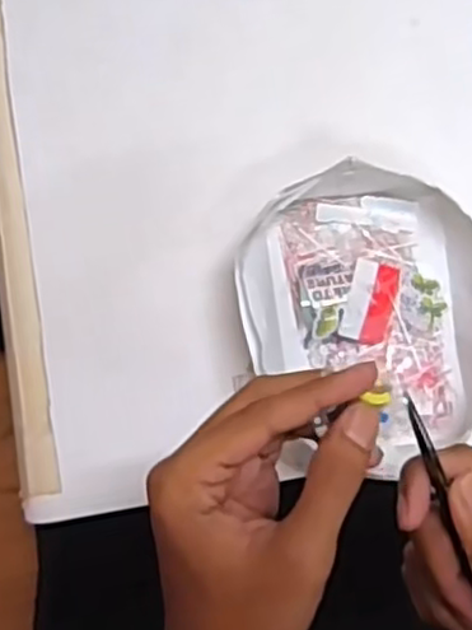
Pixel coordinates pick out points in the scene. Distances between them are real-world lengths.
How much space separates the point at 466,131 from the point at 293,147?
12.4cm

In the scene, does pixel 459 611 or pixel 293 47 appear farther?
pixel 293 47

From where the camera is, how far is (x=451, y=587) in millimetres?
356

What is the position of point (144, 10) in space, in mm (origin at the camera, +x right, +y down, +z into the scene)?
(-66, -222, 595)

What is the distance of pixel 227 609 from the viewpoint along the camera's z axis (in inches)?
12.44

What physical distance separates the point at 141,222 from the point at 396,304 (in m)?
0.18

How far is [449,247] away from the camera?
552mm

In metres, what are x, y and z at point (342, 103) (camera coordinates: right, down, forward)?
(0.078, -0.153, 0.583)

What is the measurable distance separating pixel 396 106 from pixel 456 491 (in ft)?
1.10

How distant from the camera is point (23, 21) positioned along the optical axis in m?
0.60

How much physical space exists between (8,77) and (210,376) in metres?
0.26

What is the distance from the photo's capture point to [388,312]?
543 mm

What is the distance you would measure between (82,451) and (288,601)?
0.27 metres

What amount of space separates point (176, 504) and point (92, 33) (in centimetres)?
39.2

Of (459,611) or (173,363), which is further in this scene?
(173,363)

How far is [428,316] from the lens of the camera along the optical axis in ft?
1.78

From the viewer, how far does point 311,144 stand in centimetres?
58.1

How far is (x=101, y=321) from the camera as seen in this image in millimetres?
570

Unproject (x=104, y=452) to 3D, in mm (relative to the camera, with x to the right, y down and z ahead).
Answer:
(-85, 90, 556)

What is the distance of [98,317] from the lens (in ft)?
1.87

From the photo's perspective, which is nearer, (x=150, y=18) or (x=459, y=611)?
(x=459, y=611)
